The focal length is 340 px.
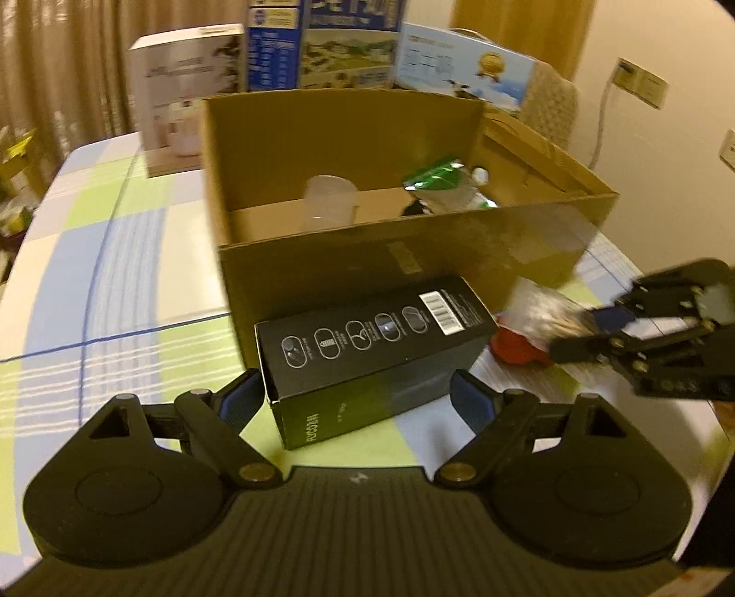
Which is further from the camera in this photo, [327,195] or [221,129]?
[327,195]

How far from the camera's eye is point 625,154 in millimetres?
689

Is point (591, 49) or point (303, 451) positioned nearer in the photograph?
point (303, 451)

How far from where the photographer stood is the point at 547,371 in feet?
0.84

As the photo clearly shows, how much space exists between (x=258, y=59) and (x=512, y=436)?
0.43 meters

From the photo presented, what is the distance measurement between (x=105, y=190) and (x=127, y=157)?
0.09 meters

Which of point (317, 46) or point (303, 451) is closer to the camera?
point (303, 451)

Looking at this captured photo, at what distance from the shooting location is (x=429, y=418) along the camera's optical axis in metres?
0.22

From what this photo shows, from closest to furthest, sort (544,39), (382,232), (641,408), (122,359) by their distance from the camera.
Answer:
(382,232) < (122,359) < (641,408) < (544,39)

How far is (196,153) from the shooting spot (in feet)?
1.24

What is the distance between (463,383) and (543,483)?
0.07 m

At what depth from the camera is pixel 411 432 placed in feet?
0.69

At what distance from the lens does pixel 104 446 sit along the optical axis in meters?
0.06

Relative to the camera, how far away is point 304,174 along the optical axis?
1.133ft

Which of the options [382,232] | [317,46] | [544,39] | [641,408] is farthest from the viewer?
[544,39]

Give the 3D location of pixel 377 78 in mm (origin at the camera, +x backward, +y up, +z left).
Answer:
(-441, 318, -28)

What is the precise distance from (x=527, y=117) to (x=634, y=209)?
1.335 ft

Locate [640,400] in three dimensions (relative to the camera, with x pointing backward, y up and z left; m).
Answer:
(-0.239, -0.108, -0.277)

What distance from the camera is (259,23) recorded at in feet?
0.96

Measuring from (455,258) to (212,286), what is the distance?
0.647 feet

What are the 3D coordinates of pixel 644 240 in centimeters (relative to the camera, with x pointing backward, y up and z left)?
(-70.7, 14.4, -80.6)

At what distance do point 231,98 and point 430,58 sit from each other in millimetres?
432

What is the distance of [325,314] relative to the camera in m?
0.17
